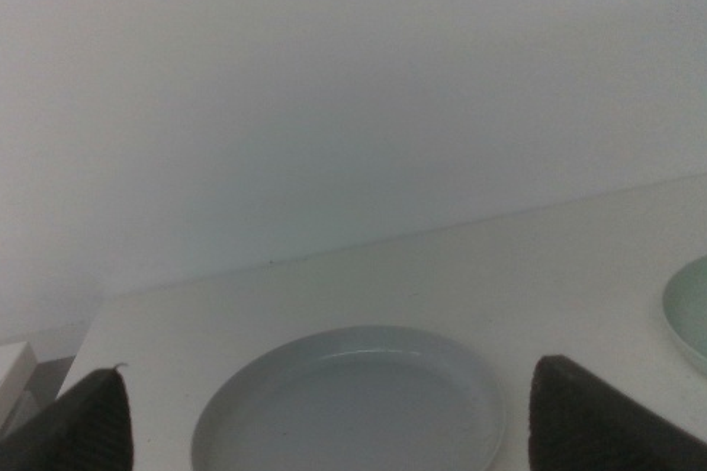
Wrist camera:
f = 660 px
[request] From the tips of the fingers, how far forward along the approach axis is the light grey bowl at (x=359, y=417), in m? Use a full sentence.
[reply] The approach-axis offset between the TCP and the light grey bowl at (x=359, y=417) is 0.248 meters.
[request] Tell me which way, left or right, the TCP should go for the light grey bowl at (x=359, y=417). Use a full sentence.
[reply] Relative to my fingers, the light grey bowl at (x=359, y=417) is on my right.
